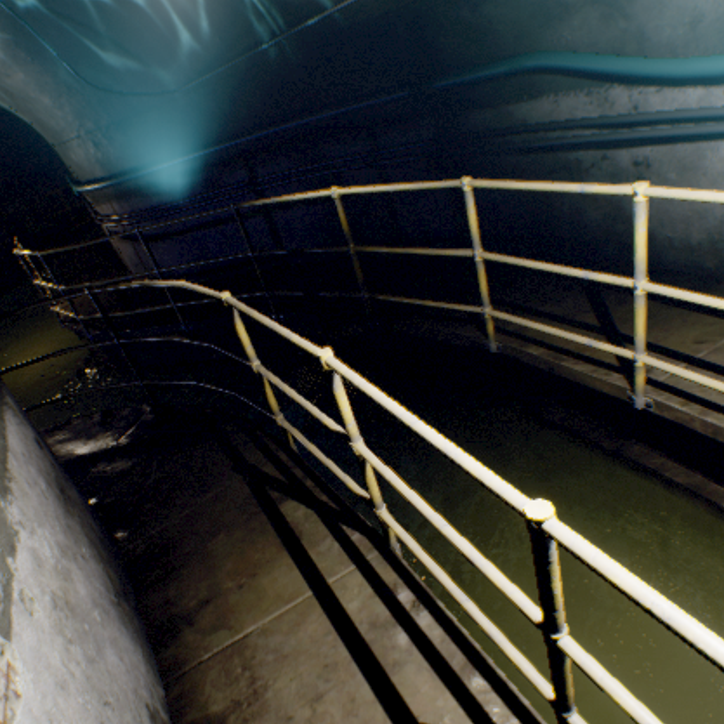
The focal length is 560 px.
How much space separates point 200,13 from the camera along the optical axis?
5.80 meters

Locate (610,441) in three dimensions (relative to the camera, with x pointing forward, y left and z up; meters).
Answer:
(4.26, -1.78, -0.61)

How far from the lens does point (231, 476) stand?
391cm

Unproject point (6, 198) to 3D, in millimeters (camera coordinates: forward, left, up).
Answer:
(16364, 10873, 4916)

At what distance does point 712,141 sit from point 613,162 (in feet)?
2.36

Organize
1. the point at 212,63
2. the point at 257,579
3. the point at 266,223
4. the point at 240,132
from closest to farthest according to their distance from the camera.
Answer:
the point at 257,579, the point at 212,63, the point at 240,132, the point at 266,223

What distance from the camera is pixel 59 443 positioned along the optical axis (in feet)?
16.7

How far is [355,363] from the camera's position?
6.27 meters

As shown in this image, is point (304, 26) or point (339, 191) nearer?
point (339, 191)

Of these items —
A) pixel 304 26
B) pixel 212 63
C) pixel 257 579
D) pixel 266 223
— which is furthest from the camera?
pixel 266 223

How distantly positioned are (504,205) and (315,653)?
4.41 meters

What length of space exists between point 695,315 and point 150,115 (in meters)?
6.14

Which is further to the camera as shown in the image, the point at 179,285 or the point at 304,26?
the point at 304,26

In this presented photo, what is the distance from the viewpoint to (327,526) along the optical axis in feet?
10.6

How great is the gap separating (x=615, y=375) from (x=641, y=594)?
2.84 meters

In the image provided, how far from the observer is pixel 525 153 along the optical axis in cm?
515

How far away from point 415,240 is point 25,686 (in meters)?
5.78

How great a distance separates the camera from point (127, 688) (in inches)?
81.8

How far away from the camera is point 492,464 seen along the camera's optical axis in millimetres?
4782

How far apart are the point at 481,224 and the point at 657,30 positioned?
210 cm

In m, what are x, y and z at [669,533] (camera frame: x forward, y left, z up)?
(3.80, -1.98, -1.15)

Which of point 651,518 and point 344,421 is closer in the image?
point 344,421

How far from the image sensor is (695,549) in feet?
12.0
